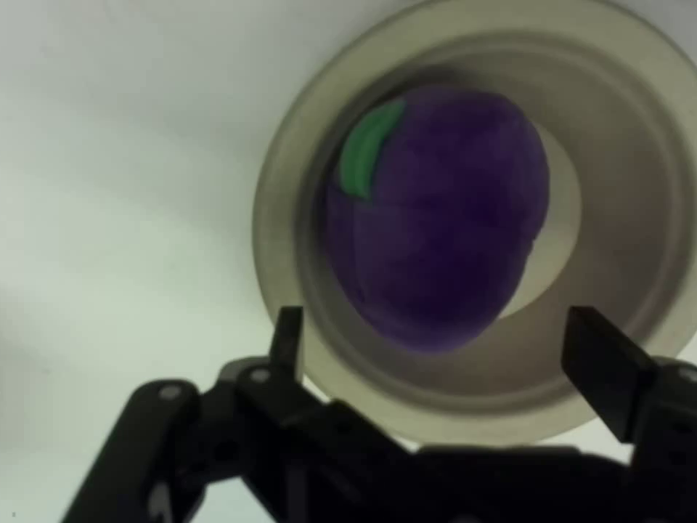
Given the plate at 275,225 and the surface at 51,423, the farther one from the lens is the surface at 51,423.
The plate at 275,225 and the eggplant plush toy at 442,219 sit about 6.5 cm from each other.
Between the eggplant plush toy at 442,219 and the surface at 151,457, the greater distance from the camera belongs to the eggplant plush toy at 442,219.
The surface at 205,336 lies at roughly 22.4 cm from the camera.
